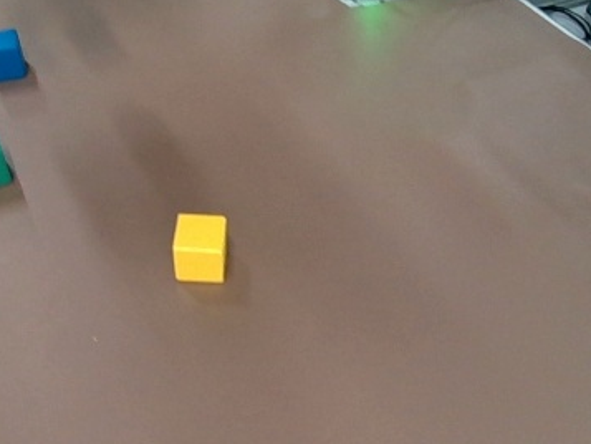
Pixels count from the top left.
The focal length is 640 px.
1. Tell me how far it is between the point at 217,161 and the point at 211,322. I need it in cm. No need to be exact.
24
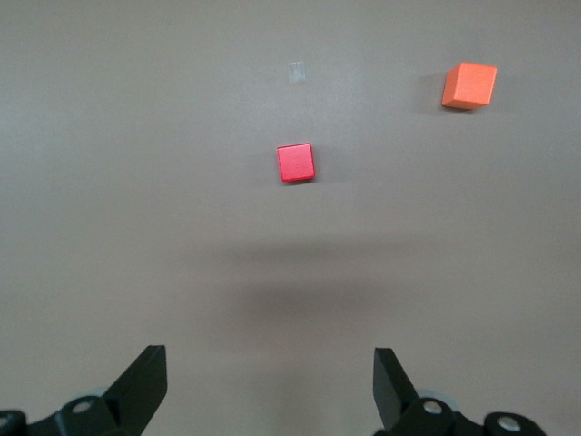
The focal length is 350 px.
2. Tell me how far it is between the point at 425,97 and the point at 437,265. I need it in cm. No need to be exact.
26
